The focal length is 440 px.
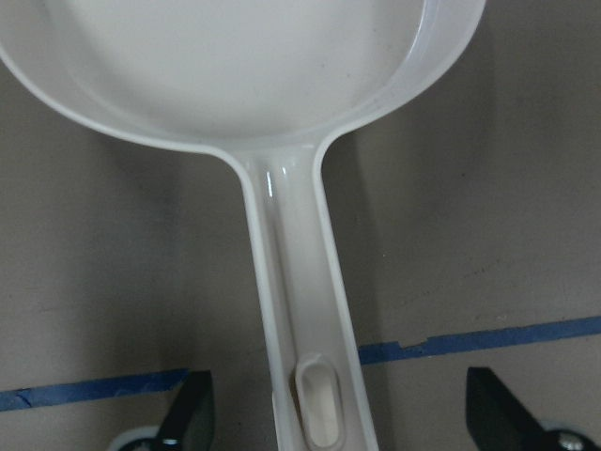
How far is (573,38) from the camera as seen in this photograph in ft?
0.79

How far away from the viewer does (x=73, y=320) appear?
21.9 centimetres

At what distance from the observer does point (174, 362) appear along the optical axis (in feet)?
0.73

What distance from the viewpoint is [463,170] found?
236 mm

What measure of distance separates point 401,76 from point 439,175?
56 millimetres

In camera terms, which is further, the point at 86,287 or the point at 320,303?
the point at 86,287

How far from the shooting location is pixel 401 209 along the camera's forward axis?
0.765 ft

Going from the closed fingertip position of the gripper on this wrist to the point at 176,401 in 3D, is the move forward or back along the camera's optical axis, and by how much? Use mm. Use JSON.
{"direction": "back", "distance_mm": 37}

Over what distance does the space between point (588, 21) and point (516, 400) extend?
22.7 cm

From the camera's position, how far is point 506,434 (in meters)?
0.12

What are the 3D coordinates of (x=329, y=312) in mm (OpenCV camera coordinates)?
(10, 32, 163)

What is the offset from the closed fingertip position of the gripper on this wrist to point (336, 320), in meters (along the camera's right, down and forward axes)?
(0.000, -0.022, 0.005)

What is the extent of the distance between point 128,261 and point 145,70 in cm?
9.6

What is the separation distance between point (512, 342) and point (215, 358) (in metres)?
0.16

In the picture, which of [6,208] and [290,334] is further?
[6,208]

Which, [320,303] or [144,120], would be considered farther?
[144,120]

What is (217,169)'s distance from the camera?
22.5cm

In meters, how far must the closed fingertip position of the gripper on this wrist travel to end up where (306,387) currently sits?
0.01

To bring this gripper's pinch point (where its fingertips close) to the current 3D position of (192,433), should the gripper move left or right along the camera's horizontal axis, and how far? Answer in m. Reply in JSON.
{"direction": "left", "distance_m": 0.043}

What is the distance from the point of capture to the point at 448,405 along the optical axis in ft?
0.77

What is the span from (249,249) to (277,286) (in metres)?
0.07

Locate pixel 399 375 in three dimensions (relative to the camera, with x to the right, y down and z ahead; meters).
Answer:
(0.052, 0.079, 0.233)

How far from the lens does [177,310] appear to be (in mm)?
223

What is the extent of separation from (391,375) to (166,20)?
0.715 feet

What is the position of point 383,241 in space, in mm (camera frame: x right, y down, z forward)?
(43, 7, 232)
